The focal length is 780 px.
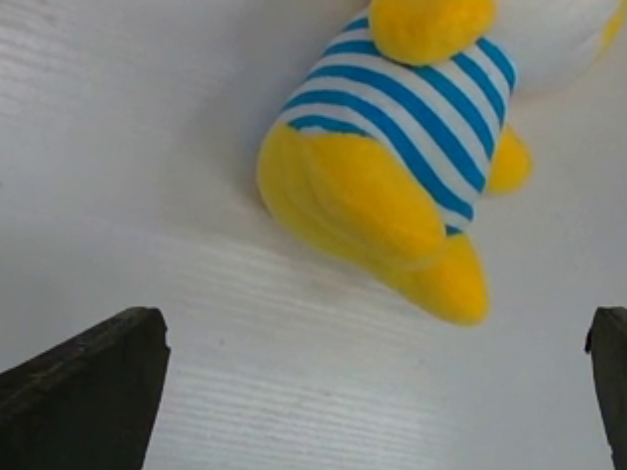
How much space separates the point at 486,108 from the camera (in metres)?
0.25

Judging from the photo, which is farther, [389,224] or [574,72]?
[574,72]

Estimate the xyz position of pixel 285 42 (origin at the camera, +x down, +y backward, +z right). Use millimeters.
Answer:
(-71, -291, -10)

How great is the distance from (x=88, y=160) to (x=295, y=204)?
73mm

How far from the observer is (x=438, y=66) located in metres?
0.24

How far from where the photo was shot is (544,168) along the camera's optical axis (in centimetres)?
34.2

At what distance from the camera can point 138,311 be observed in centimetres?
14.4

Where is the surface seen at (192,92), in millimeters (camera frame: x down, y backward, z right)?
(-50, -280, -42)

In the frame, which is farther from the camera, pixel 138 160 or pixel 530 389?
pixel 530 389

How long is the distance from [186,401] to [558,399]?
0.18 meters

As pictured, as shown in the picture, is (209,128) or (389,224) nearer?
(389,224)

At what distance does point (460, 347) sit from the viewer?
33.6 cm

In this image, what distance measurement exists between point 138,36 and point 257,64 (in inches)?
1.67

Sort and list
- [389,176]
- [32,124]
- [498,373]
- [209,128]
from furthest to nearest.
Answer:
[498,373], [209,128], [32,124], [389,176]

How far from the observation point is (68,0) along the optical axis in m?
0.26

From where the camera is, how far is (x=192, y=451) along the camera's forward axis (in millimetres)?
295

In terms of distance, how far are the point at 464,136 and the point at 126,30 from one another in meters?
0.12

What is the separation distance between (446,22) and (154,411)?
14.0 cm

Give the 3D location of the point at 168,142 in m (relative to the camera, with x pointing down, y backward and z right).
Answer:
(-0.032, -0.279, -0.050)

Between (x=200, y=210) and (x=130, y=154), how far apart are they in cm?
3.1

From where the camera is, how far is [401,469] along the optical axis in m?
0.33

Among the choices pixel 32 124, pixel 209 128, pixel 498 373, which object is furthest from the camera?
pixel 498 373

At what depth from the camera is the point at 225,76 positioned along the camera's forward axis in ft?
0.93
